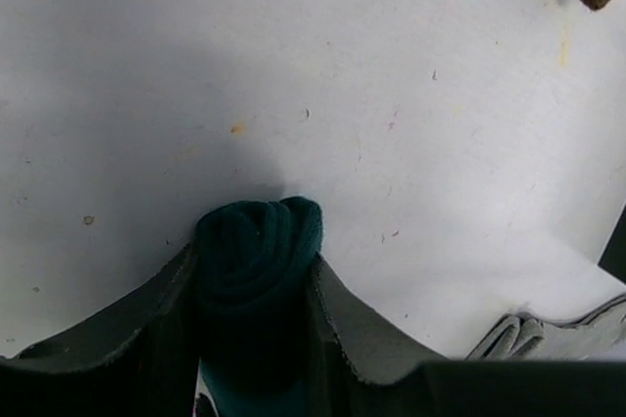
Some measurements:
> Looking from the camera, where would a wedge on the dark teal sock seen at 257,235 stop it from drifting sideways into the grey sock seen at 564,328, right or left?
A. left
B. right
B
> Would it be wrong to say the grey sock seen at 564,328 is in the left half of the picture?
A. no
B. yes
B
> Advising a photographer using on-camera flash on two matching objects: which risks being overexposed, the grey sock seen at 564,328 or the dark teal sock seen at 257,235?
A. the grey sock
B. the dark teal sock
B
